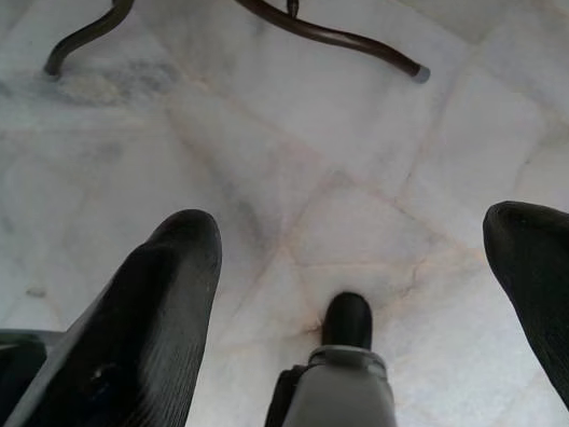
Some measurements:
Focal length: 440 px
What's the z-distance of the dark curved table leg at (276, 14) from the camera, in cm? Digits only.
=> 56.1
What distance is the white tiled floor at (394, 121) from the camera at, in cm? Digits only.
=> 67.6
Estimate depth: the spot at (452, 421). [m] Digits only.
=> 0.612
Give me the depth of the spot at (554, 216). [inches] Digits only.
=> 3.3
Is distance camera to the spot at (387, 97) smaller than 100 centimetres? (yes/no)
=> yes
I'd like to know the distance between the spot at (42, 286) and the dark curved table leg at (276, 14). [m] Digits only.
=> 0.569
